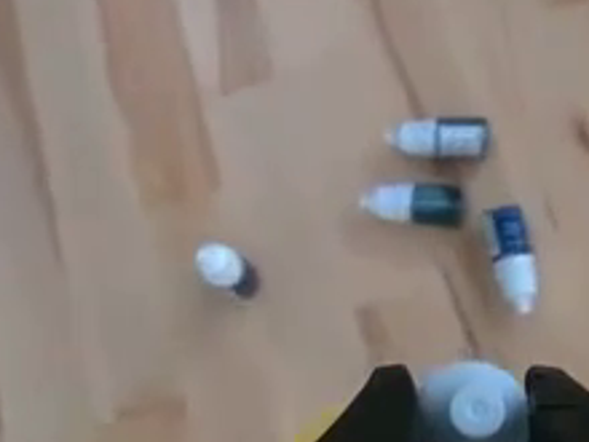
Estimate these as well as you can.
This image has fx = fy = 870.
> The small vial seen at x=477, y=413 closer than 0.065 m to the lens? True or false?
false
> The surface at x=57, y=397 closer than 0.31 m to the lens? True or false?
false
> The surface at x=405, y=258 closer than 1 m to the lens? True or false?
true
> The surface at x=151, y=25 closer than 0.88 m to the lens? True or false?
true
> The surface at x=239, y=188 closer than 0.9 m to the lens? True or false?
true
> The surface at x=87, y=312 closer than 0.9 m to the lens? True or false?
true
